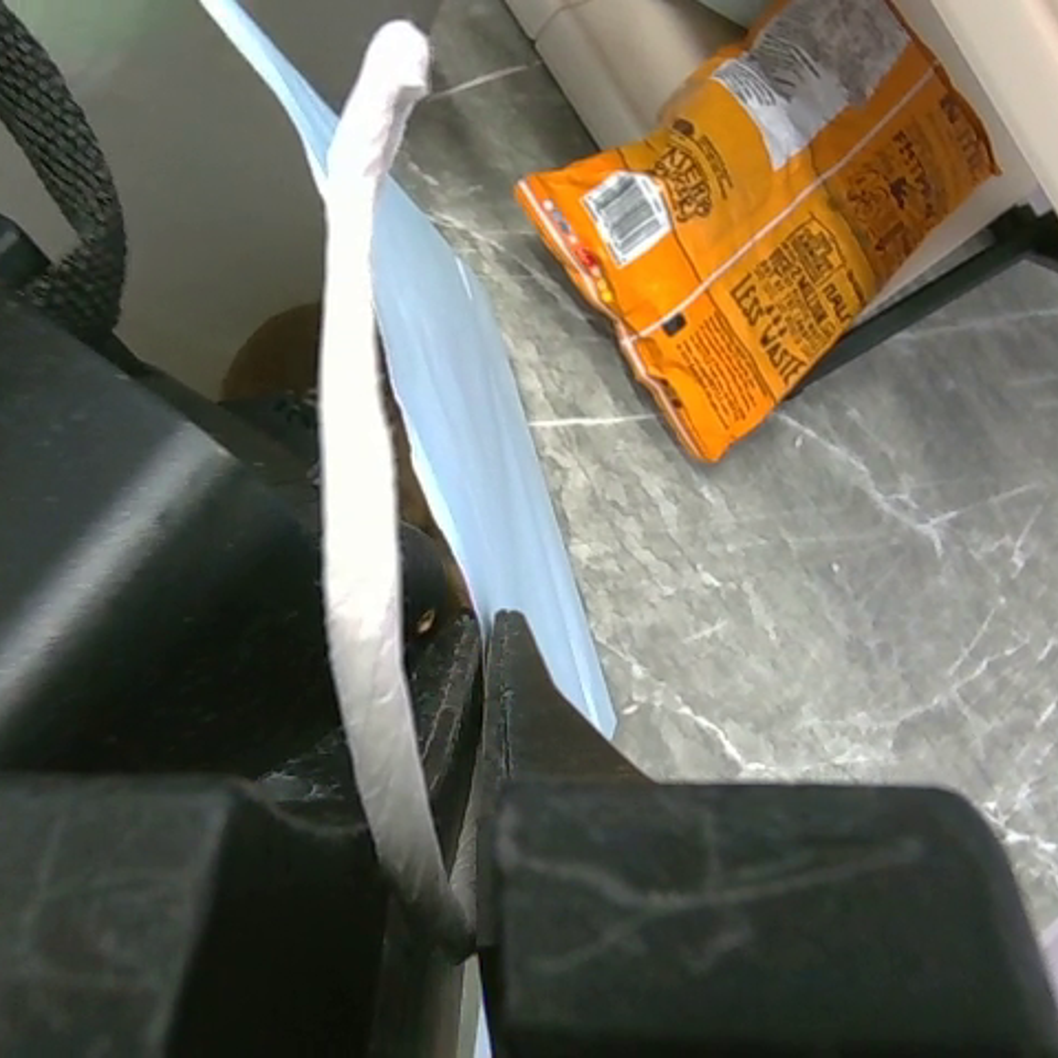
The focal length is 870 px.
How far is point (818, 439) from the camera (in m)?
0.514
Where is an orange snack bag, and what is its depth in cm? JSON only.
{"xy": [732, 236], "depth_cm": 43.5}
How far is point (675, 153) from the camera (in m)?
0.412
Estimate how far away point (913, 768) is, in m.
0.512
